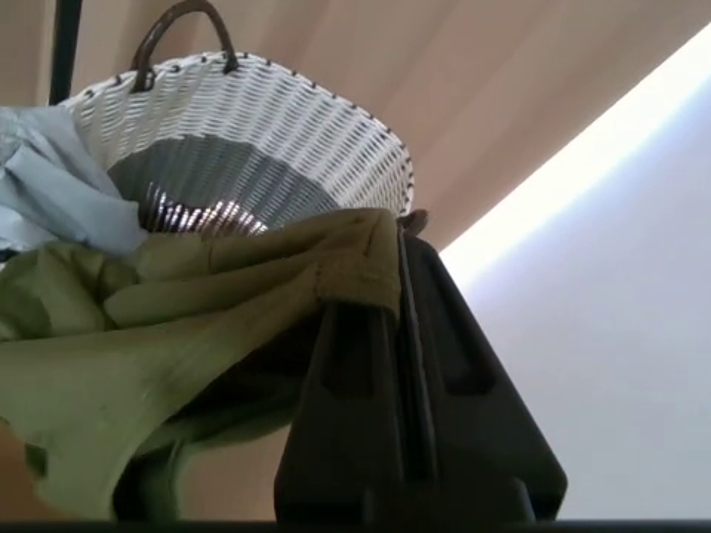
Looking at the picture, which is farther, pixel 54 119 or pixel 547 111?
pixel 547 111

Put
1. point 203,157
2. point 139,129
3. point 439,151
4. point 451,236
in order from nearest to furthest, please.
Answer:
point 139,129
point 203,157
point 439,151
point 451,236

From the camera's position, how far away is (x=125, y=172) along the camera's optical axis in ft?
1.988

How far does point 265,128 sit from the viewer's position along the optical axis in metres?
0.710

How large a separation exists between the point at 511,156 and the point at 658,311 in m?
0.364

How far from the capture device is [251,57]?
23.73 inches

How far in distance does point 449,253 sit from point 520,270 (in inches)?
7.72

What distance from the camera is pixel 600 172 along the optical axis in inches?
33.14

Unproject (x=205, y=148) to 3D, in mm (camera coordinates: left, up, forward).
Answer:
(219, 173, 710)

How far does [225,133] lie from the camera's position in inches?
27.67

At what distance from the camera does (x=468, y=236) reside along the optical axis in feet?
3.547

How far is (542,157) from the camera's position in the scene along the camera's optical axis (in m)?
0.909

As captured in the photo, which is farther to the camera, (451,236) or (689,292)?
(451,236)

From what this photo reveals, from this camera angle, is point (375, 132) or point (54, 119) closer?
point (54, 119)

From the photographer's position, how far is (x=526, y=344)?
906 millimetres

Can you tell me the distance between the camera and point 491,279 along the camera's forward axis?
1021 mm

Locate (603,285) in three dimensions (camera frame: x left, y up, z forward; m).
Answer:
(-0.424, -0.032, 0.821)

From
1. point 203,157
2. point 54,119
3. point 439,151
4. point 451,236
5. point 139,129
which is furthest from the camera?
point 451,236

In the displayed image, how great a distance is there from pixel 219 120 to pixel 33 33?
305mm

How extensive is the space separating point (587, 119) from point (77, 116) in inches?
30.61

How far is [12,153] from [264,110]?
38.8cm

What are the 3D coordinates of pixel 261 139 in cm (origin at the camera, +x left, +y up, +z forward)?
(14.0, 19.1, 72.9)

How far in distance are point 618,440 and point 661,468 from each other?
2.71 inches
